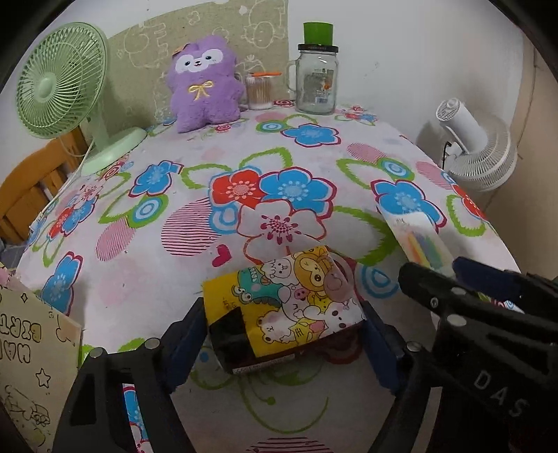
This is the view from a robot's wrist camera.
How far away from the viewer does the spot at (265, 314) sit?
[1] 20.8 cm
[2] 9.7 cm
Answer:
[2] 9.7 cm
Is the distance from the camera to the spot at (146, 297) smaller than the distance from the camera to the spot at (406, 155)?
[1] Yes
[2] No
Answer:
[1] Yes
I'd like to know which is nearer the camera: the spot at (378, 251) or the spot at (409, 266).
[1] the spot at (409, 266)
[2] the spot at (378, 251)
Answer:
[1] the spot at (409, 266)
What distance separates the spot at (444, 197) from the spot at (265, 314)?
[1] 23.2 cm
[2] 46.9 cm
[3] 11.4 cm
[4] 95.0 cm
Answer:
[1] 23.2 cm
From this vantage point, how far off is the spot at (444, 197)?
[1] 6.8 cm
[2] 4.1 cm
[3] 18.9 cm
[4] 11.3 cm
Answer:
[3] 18.9 cm
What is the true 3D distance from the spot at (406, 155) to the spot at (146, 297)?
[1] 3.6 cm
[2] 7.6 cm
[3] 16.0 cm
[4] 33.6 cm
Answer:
[4] 33.6 cm
